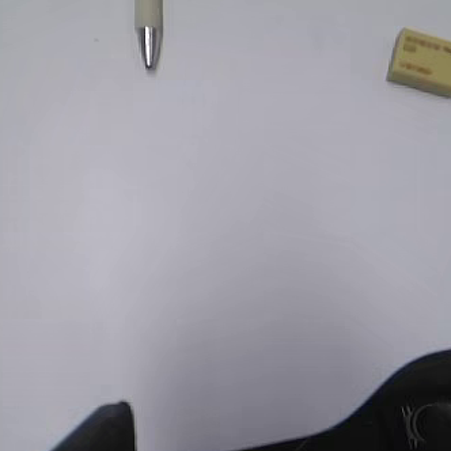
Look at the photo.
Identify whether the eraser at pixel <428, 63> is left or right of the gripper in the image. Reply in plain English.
Aligning the TCP with the eraser at pixel <428, 63> requires a shift to the right.
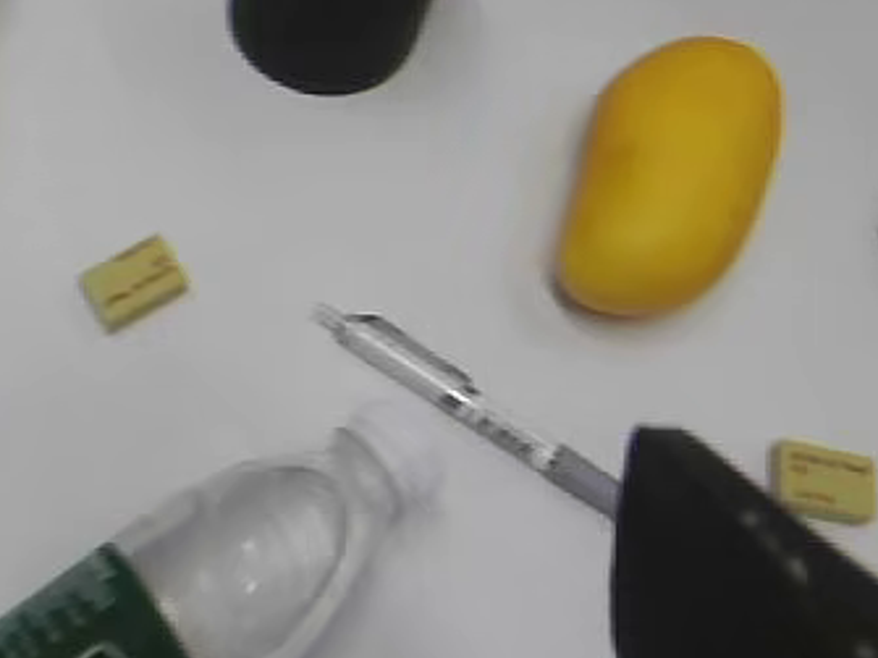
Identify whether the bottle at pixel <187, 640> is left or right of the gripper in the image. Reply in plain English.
Aligning the TCP with the bottle at pixel <187, 640> requires a shift to the left.
